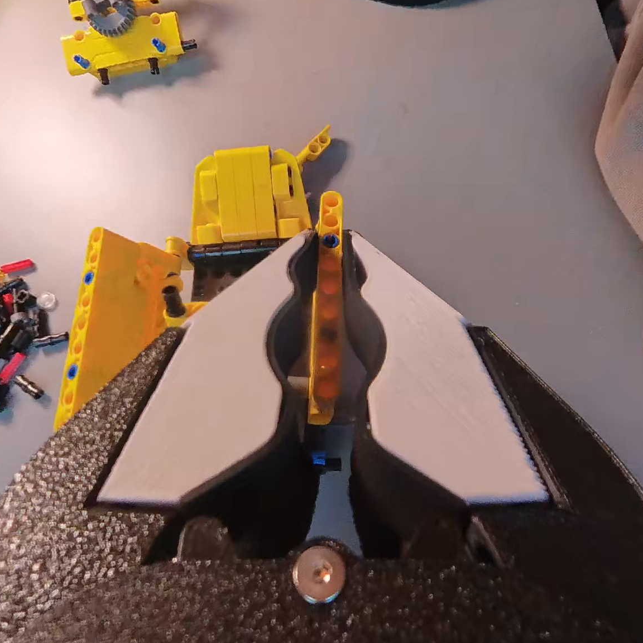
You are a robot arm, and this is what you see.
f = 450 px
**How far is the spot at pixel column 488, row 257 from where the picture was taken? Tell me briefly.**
Depth: 20.9 cm.

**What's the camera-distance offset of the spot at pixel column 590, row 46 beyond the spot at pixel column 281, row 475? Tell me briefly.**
Around 15.9 cm, I think.

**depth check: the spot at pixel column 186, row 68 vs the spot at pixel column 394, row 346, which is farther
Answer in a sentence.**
The more distant is the spot at pixel column 186, row 68.

